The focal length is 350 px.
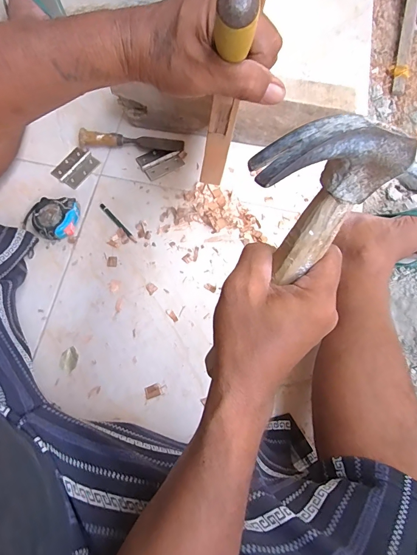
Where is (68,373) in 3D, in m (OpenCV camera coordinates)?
(-0.216, 0.149, 0.542)

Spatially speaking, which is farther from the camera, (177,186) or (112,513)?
(177,186)

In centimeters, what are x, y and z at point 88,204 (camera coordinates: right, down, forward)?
(-21.8, -13.3, 63.7)

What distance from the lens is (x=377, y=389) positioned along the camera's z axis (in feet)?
1.29

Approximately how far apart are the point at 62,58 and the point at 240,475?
1.052 ft

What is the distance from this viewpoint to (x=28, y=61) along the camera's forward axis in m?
0.24

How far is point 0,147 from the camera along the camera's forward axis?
1.930 ft

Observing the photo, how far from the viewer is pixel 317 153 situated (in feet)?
0.62

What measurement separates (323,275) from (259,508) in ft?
0.79

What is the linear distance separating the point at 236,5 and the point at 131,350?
18.69 inches

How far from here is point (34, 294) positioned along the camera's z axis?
0.58 meters

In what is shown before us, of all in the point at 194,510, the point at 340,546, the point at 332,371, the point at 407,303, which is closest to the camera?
the point at 194,510

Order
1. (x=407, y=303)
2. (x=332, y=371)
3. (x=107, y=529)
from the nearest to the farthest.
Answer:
1. (x=107, y=529)
2. (x=332, y=371)
3. (x=407, y=303)

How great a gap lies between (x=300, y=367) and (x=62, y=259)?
17.20 inches

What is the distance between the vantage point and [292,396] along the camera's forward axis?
547mm

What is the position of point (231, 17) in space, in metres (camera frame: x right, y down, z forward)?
(0.012, -0.136, 0.183)

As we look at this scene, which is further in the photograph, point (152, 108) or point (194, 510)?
point (152, 108)

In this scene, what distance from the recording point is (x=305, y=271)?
0.839ft

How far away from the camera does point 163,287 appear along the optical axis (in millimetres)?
593

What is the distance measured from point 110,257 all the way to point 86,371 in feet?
0.63

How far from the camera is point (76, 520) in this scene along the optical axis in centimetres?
33.0

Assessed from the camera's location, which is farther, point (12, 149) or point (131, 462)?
point (12, 149)

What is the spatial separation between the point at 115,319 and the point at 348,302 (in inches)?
14.20
